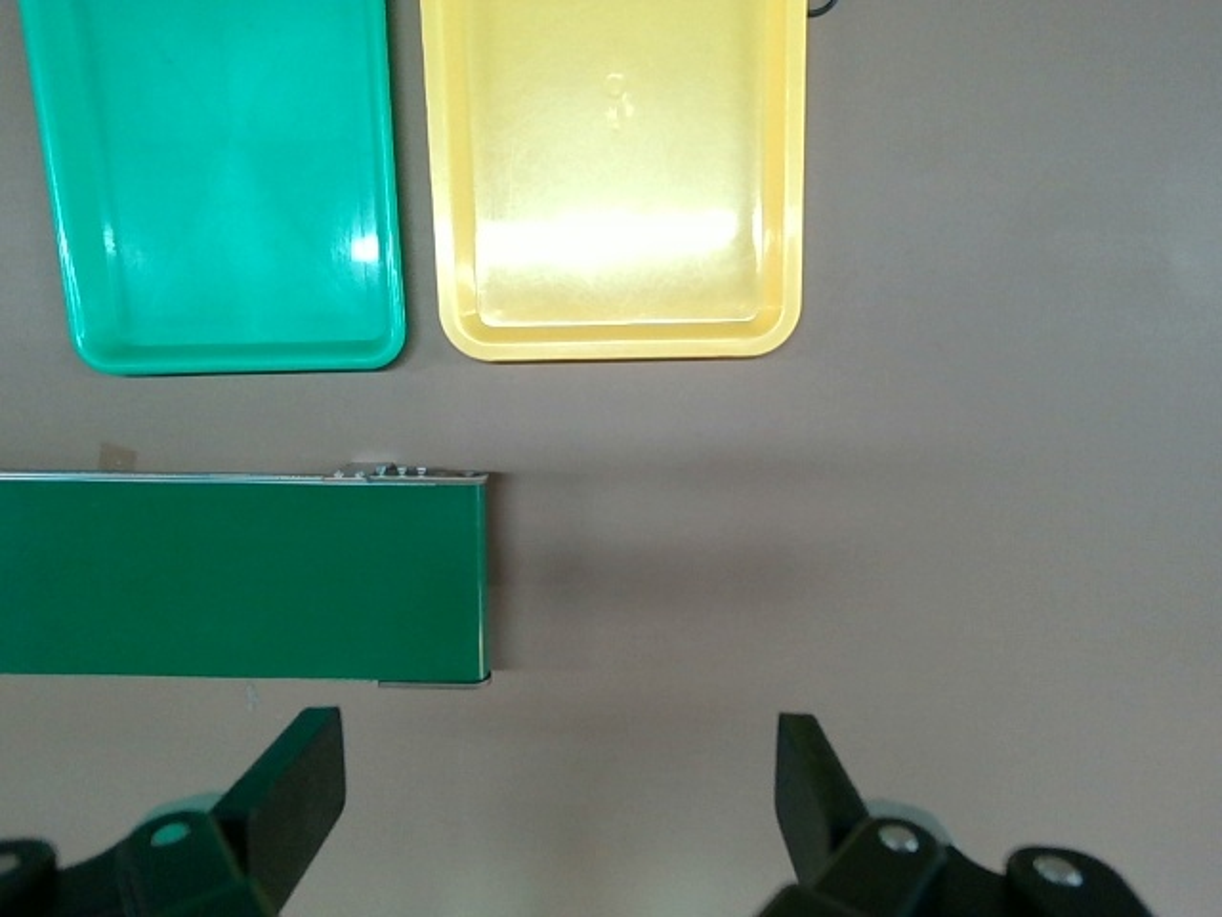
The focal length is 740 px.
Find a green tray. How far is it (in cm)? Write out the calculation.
Location: (218, 153)
Opposite edges: (50, 193), (391, 171)
Size in pixels = √((391 - 50)² + (193 - 171)²) = 342 px
True size ≈ 24.9 cm
Depth = focal length · true size / size in pixels = 740 · 24.9 / 342 = 53.9 cm
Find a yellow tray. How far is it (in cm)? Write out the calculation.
Location: (617, 138)
Opposite edges: (432, 180), (800, 180)
Size in pixels = 800 - 432 = 368 px
True size ≈ 26.3 cm
Depth = focal length · true size / size in pixels = 740 · 26.3 / 368 = 52.9 cm
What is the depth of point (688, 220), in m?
0.55
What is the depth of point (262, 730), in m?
0.63
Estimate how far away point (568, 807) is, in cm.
63.7
